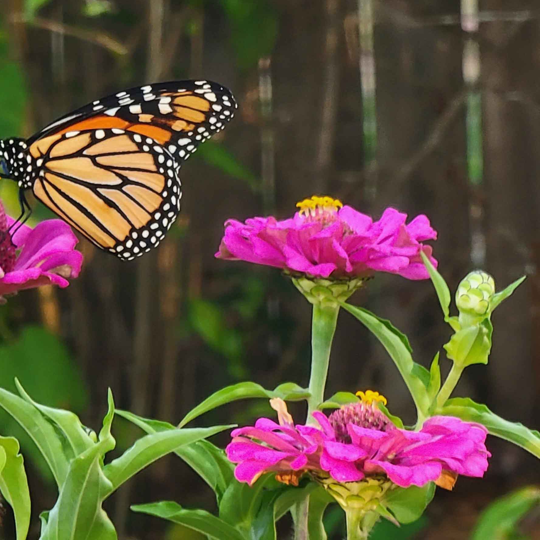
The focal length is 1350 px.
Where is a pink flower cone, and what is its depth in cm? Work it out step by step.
Location: (360, 447)
Edges: (228, 447), (490, 453)
Size in the image = sqrt((490 - 228)^2 + (453 - 447)^2) = 262 px
True size ≈ 5.6 cm
Depth = focal length * true size / size in the image = 1350 * 5.6 / 262 = 28.9 cm
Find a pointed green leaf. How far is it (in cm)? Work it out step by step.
Location: (245, 394)
Edges: (180, 420), (304, 389)
Size in the image = sqrt((304 - 180)^2 + (420 - 389)^2) = 128 px
True size ≈ 3.0 cm
Depth = focal length * true size / size in the image = 1350 * 3.0 / 128 = 31.6 cm
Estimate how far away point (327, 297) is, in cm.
33.0
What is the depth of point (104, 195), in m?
0.445
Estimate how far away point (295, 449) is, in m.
0.292
